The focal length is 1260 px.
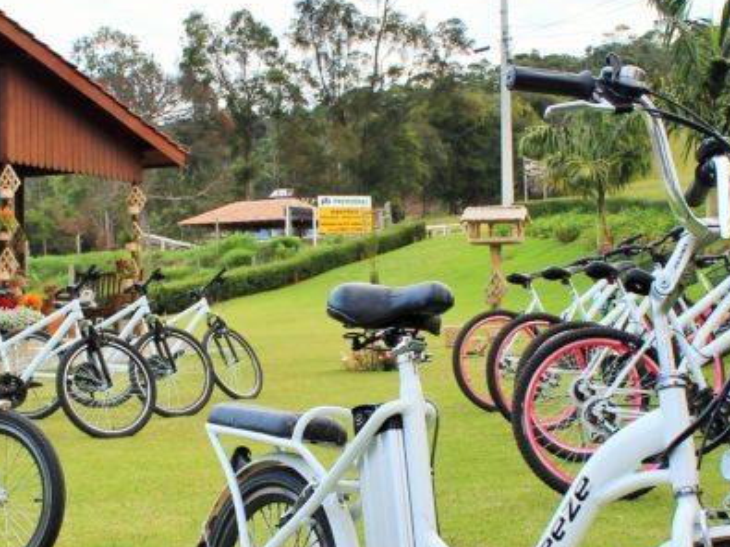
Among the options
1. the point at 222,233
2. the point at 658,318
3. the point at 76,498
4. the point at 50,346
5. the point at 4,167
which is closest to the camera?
the point at 658,318

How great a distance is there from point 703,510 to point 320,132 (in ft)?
188

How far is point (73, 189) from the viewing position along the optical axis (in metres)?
58.0

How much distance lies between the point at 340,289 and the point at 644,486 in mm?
983

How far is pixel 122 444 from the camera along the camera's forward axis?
833cm

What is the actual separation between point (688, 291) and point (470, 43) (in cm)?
5480

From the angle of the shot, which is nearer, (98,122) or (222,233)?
(98,122)

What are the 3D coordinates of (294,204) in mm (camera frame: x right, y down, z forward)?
(-2818, -2751, 50491)

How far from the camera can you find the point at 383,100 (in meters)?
59.8

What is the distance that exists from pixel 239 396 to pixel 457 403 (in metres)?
1.96

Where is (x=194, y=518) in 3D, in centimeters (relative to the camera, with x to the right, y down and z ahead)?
(-78, 112, 573)

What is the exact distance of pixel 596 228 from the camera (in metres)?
29.1

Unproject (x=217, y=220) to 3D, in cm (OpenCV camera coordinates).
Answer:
(-631, -223, 5375)

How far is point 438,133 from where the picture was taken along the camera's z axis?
58.4 metres

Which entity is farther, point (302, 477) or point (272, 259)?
point (272, 259)

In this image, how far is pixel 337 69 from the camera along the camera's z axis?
202ft

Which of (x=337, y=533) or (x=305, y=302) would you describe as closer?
(x=337, y=533)

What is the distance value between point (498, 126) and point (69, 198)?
788 inches

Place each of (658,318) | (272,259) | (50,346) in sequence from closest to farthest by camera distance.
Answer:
(658,318)
(50,346)
(272,259)

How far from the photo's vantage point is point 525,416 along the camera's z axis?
18.5 feet

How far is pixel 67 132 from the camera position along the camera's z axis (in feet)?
56.1

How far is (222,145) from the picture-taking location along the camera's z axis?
206 ft

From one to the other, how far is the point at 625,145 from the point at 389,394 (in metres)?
9.86
